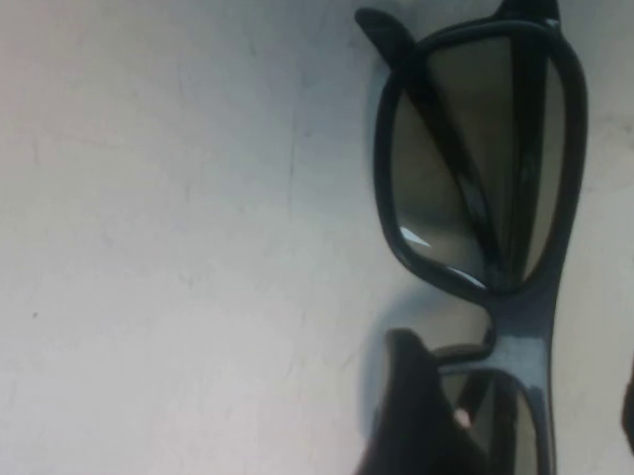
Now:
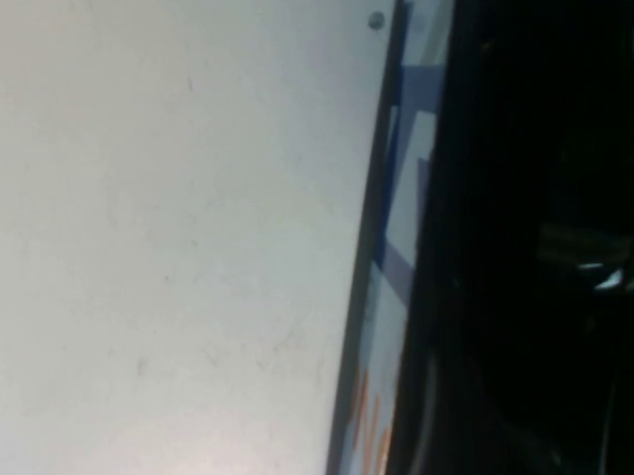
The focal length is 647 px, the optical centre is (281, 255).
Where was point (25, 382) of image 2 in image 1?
out of view
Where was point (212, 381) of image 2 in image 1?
out of view
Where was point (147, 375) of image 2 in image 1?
out of view
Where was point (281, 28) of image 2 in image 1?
out of view
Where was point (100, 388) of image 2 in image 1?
out of view
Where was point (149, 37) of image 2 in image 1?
out of view
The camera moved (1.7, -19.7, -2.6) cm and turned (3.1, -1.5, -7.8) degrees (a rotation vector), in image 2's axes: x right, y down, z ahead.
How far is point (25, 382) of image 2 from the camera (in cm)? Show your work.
In image 1: out of view, so can't triangulate
Depth by eye ≈ 14.4 cm
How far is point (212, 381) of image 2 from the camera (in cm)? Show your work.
In image 1: out of view, so can't triangulate
Depth by eye ≈ 14.6 cm
